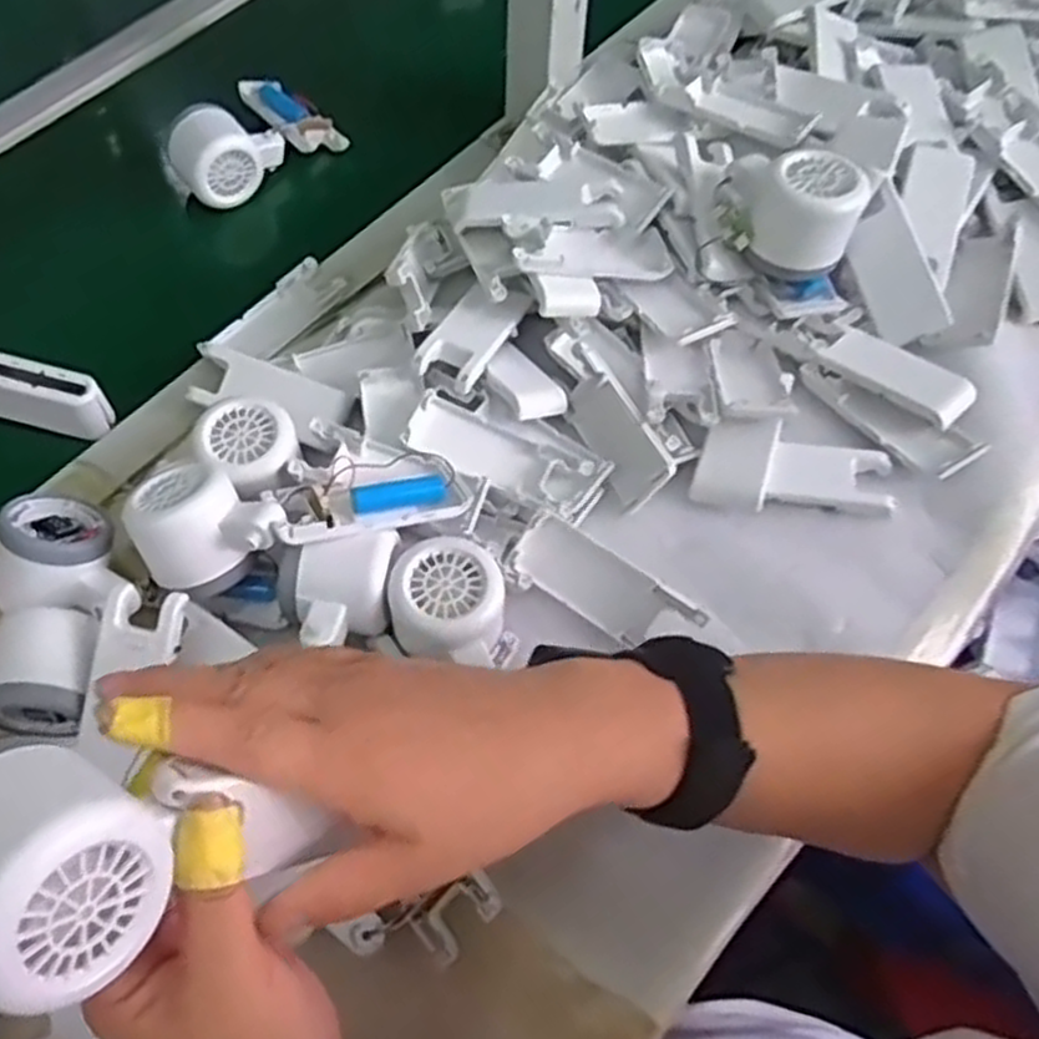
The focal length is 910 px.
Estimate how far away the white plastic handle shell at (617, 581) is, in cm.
49.8
